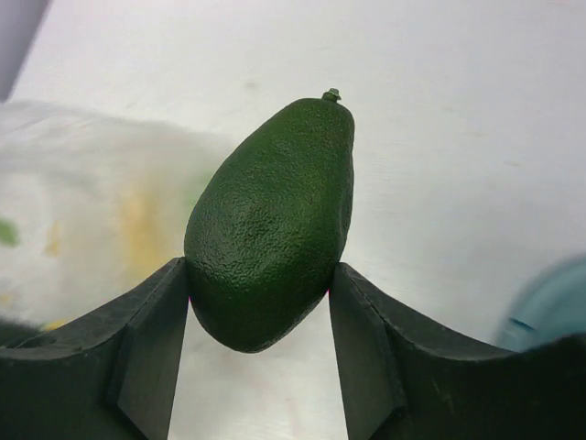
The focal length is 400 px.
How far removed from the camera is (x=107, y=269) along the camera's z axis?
0.498m

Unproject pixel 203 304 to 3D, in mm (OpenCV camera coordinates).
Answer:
(-31, 29, 135)

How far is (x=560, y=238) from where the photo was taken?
14.61 inches

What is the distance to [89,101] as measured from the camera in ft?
2.036

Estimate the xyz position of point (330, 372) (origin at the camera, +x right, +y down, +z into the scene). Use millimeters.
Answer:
(36, 146, 384)

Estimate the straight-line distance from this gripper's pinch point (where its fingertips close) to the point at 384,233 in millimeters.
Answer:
288

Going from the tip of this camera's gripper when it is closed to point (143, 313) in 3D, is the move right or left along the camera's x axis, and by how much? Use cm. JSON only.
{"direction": "left", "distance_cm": 2.2}

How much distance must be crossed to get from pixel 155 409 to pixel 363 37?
1.682 feet

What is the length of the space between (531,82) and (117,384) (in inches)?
19.13

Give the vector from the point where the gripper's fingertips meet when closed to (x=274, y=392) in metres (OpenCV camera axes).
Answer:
(-0.006, 0.153, 0.243)

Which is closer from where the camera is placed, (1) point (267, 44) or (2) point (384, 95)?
(2) point (384, 95)

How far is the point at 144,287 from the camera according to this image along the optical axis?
10.9 centimetres

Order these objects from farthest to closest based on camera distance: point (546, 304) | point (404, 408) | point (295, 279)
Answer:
1. point (546, 304)
2. point (295, 279)
3. point (404, 408)

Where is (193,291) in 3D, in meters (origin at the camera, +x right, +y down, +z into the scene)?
(-0.035, 0.025, 0.137)

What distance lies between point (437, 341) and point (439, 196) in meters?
0.362

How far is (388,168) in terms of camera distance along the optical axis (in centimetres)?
44.0

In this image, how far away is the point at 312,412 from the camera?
376 millimetres

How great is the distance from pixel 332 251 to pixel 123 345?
80 mm

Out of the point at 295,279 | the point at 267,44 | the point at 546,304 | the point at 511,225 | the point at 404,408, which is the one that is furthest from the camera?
the point at 267,44

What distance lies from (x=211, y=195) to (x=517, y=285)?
0.328 metres

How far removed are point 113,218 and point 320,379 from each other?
0.342 metres

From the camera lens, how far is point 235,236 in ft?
0.426

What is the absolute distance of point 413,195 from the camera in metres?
0.421

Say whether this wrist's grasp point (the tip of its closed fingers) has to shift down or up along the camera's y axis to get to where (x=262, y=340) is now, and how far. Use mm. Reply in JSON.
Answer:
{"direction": "down", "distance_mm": 24}

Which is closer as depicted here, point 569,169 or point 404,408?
point 404,408

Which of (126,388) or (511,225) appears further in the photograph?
(511,225)

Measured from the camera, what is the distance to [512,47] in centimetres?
44.9
